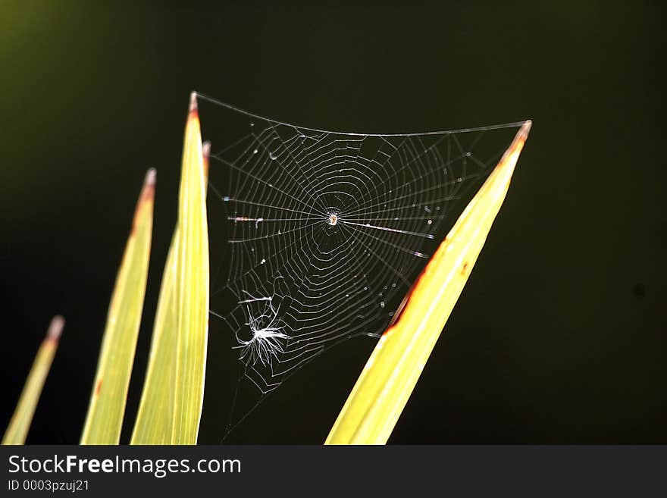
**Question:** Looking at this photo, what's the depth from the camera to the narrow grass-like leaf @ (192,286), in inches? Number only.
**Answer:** 11.9

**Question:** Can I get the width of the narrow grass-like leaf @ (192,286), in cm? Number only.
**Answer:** 1.1

